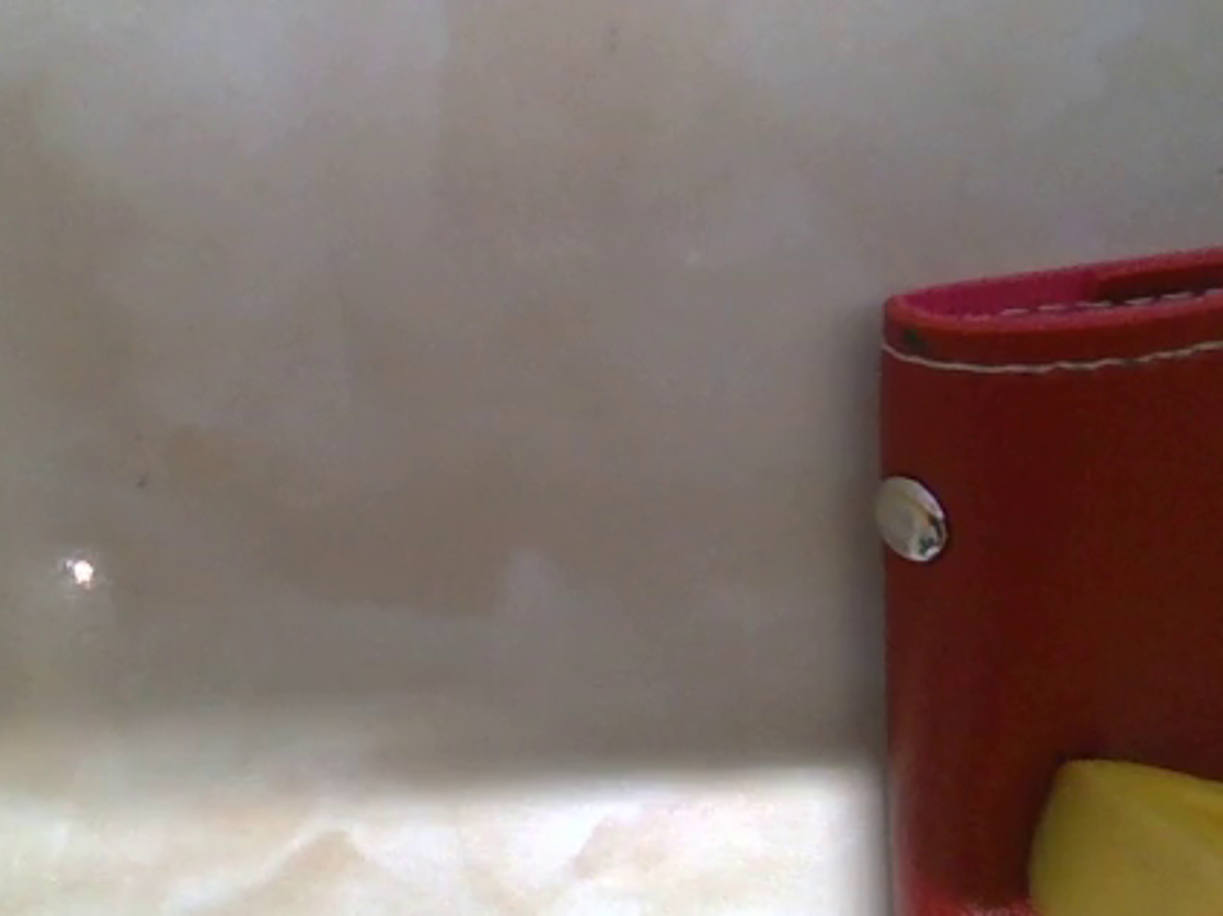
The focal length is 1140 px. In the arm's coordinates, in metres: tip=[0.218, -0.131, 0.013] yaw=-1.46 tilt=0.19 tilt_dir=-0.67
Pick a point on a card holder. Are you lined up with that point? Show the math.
Card holder: pixel (1192, 530)
Where the gripper would land: (483, 775)
Error right in the picture ≈ 0.049 m
Error up in the picture ≈ 0.028 m
Picture right, in the arm's axes = (cos(yaw), sin(yaw)) = (cos(-1.46), sin(-1.46)) = (0.111, -0.994)
Picture up, in the arm's axes = (-sin(yaw), cos(yaw)) = (0.994, 0.111)
Move = error right * picture right + error up * picture up = 0.049 * (0.111, -0.994) + 0.028 * (0.994, 0.111) = (0.033, -0.046) m
Goal = tip + move = (0.218, -0.131) + (0.033, -0.046) = (0.251, -0.177) m
Length of the move = sqrt(0.033^2 + (-0.046)^2) = 0.057 m
Lined up (within 0.02 m)? 0.057 >= 0.02, so no
